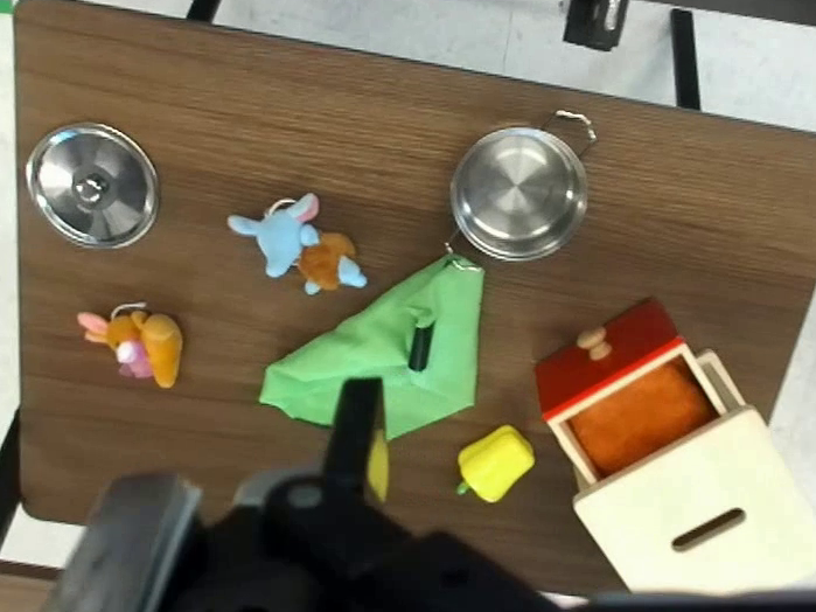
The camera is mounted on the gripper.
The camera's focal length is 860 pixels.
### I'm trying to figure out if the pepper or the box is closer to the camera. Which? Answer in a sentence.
The box sits closer.

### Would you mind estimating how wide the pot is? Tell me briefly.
About 4.0in across.

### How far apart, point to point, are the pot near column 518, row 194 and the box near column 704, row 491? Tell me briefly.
~10.1in

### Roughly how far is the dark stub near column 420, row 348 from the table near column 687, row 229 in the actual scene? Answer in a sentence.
I'd say 8.9in.

